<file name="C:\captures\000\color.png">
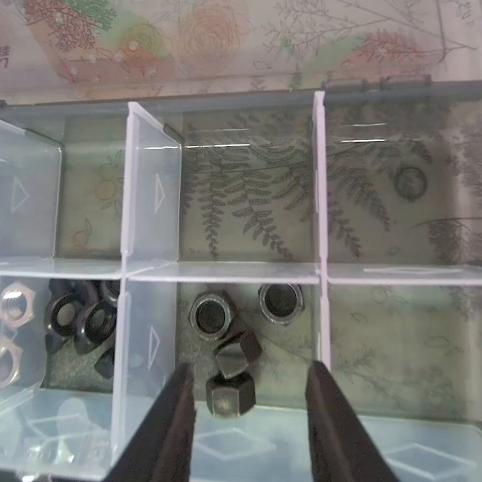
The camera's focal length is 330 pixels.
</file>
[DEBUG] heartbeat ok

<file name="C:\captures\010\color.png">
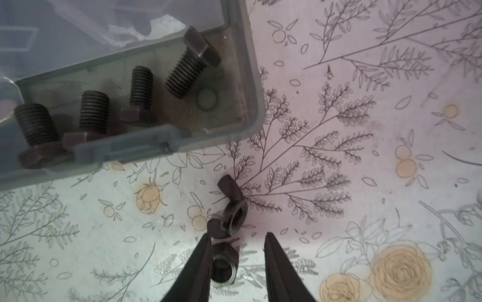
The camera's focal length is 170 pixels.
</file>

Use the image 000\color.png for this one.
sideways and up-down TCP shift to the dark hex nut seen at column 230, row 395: Left: 1 centimeter, then down: 6 centimeters
